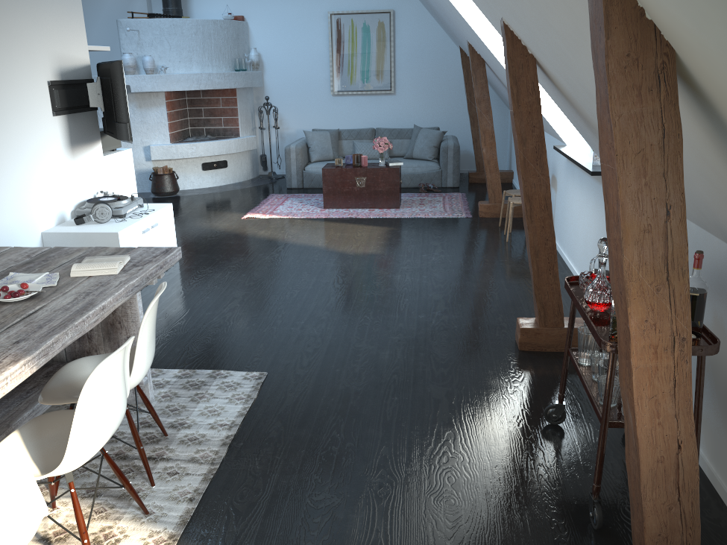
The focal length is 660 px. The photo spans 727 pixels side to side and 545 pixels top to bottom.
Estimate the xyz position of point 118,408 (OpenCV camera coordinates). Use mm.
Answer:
(-835, 466, 2259)

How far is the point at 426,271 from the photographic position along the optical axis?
5471mm

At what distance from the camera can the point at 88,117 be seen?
5628mm

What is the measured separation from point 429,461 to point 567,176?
137 inches

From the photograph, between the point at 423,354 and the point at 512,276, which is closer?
the point at 423,354

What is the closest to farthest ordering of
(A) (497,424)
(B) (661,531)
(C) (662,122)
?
(C) (662,122), (B) (661,531), (A) (497,424)

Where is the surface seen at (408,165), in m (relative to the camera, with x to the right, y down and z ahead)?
(0.62, -1.49, 9.15)

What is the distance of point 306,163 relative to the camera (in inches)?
373

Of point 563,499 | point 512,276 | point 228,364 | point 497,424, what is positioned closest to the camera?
point 563,499

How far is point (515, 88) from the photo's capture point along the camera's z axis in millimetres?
3500

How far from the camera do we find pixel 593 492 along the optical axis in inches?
95.0

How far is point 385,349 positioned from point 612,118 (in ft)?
8.74

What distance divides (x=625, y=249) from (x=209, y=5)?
31.8 feet

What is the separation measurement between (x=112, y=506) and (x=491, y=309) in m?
2.82

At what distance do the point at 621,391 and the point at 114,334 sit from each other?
2.44 meters

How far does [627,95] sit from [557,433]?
196 cm

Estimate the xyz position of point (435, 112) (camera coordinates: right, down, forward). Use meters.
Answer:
(1.09, -2.43, 10.08)

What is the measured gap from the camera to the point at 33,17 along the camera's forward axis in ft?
15.9

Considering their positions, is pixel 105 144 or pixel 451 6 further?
pixel 105 144

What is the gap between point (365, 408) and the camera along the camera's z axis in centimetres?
332

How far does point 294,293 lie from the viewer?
5.03 meters

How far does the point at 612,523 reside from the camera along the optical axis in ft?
8.05
